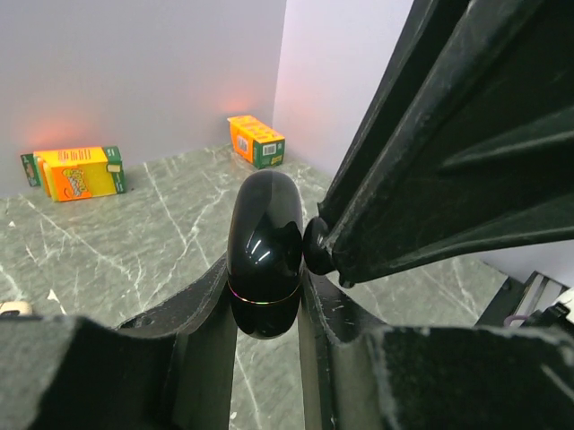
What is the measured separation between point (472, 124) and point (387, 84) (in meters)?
0.026

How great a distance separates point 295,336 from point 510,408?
0.460 metres

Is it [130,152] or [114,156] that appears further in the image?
[130,152]

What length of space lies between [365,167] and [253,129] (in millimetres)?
792

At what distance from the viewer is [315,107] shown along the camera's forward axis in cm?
86.6

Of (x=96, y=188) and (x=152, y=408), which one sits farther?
(x=96, y=188)

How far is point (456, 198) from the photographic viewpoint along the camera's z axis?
0.081 metres

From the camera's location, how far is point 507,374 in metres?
0.031

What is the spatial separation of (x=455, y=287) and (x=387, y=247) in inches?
22.41

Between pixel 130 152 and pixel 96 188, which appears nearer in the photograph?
pixel 96 188

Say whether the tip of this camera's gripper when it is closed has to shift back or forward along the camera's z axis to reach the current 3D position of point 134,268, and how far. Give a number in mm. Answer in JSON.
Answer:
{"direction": "forward", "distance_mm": 379}

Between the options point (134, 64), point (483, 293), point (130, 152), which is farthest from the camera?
point (130, 152)

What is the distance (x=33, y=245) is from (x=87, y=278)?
4.88 inches

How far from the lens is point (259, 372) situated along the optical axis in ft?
1.373

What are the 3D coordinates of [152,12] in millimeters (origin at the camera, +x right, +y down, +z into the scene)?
(-248, -379, 643)

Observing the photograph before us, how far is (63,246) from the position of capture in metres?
0.547

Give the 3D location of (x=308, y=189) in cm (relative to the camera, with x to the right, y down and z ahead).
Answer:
(5.2, -6.2, 78.9)

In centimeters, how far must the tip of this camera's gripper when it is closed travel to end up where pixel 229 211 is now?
54.2

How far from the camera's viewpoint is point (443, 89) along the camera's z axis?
67mm

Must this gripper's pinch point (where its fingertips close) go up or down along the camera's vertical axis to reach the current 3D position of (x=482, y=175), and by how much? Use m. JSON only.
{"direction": "up", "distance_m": 0.027}

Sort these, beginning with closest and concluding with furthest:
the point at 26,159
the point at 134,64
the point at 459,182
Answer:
the point at 459,182, the point at 26,159, the point at 134,64

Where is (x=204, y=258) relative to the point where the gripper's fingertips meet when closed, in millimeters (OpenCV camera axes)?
(-126, 49, 417)

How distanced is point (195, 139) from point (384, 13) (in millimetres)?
497

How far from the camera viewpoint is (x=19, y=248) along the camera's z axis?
0.531 m

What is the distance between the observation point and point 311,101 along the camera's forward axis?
0.870m

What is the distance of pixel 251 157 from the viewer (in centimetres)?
83.8

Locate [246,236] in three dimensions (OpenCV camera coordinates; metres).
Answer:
(-0.012, 0.006, 0.105)
